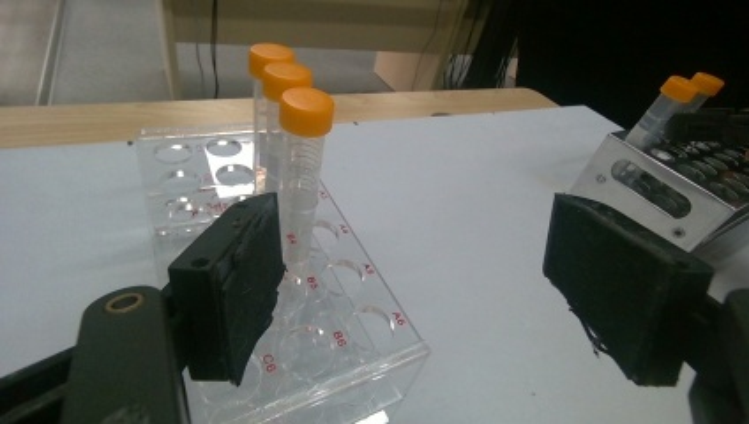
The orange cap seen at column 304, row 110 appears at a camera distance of 140 millimetres.
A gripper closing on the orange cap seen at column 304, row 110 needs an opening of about 20 millimetres.
